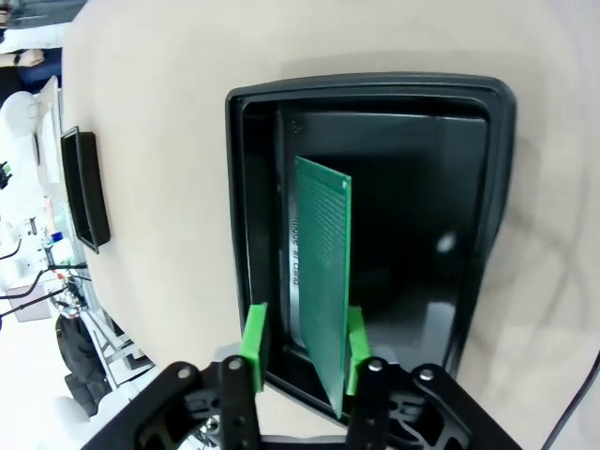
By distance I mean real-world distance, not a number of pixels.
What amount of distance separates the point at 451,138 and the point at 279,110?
95 mm

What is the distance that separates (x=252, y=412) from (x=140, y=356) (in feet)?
11.049

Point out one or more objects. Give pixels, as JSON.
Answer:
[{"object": "thin green speckled rectangular board", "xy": [323, 282]}]

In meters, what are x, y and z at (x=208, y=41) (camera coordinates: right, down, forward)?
(-0.065, -0.138, 0.208)

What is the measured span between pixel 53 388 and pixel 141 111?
3.345m

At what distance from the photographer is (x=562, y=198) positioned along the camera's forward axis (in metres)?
0.106

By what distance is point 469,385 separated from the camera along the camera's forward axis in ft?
0.511

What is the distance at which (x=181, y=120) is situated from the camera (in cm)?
25.2

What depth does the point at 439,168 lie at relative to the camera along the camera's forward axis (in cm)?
13.8

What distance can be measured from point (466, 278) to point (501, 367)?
68 millimetres

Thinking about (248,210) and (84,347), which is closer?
(248,210)

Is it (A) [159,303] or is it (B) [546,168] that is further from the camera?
(A) [159,303]

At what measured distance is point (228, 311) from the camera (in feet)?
0.940

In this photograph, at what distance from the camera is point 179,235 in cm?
30.4

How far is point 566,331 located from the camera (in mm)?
115

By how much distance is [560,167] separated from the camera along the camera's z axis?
10.3 cm

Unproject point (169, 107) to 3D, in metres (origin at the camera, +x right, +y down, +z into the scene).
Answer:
(-0.112, -0.109, 0.260)
